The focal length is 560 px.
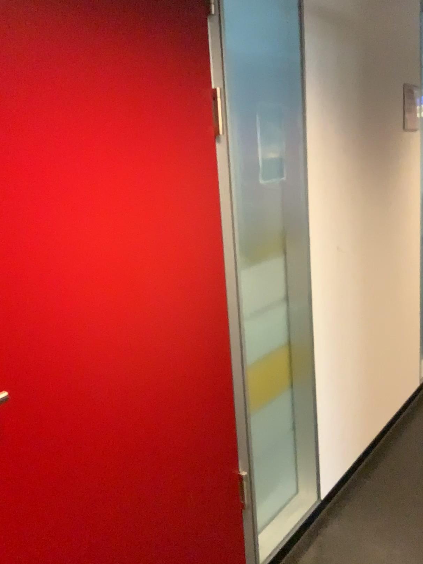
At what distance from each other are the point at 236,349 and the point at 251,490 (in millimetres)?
575

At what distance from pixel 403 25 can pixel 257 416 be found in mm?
1969

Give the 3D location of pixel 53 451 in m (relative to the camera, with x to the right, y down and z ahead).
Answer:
(-0.33, 0.35, 1.17)

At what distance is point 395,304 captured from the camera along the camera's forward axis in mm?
2833

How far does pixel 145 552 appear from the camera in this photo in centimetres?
143

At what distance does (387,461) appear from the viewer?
2.62 meters

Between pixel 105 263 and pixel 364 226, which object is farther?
pixel 364 226

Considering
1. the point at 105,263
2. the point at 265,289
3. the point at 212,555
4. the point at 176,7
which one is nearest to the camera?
the point at 105,263

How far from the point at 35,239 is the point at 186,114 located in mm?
552

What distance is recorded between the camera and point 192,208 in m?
1.47

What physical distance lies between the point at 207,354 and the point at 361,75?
1415mm

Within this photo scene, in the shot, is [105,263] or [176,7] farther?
[176,7]

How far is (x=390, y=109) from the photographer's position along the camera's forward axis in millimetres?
2557

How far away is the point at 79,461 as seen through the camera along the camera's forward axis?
123cm

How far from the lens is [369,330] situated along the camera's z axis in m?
2.55

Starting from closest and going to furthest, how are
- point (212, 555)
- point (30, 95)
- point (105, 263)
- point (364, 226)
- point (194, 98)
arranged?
point (30, 95)
point (105, 263)
point (194, 98)
point (212, 555)
point (364, 226)

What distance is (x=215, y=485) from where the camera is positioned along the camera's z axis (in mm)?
1668

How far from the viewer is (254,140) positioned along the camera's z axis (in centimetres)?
198

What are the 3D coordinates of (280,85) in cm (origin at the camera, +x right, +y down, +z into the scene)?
(24, -69, 196)

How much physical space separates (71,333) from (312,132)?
3.93 ft

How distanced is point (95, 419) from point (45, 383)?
17 cm

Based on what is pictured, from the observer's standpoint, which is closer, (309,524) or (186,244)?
(186,244)

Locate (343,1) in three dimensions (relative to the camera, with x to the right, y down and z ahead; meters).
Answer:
(0.50, -1.07, 2.11)
